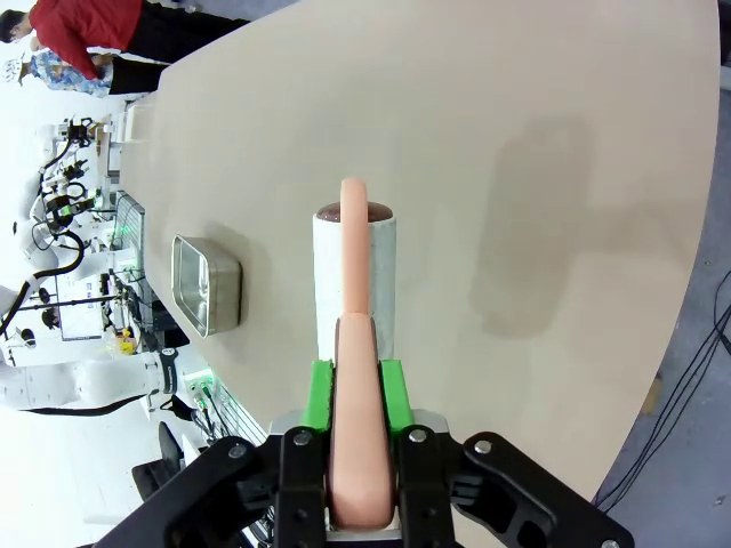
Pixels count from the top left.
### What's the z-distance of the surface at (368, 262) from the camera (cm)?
The depth is 16.8 cm.

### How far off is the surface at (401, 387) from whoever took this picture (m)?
Looks like 0.128 m.

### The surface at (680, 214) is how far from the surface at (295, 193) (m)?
About 0.389 m.

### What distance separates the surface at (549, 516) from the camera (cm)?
Maybe 7.6 cm.

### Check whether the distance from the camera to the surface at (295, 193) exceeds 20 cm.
yes

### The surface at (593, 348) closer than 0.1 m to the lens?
no

